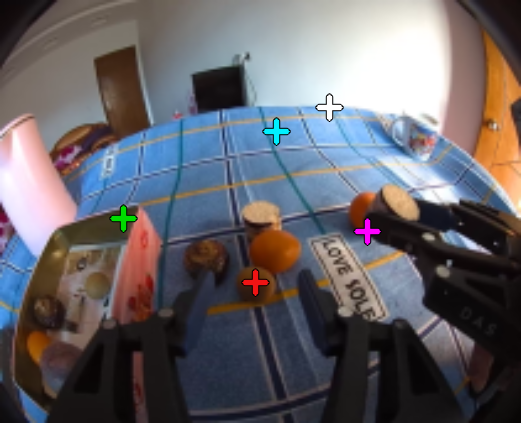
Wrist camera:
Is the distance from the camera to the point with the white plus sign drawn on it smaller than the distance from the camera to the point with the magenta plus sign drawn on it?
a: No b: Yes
a

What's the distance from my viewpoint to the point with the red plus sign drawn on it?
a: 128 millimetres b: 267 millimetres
a

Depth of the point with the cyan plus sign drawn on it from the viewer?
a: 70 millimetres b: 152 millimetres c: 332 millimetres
c

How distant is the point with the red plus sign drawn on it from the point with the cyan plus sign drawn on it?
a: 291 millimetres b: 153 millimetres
a

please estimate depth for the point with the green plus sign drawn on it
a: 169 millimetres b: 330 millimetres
a

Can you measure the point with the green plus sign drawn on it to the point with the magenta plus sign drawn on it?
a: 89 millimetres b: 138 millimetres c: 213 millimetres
c

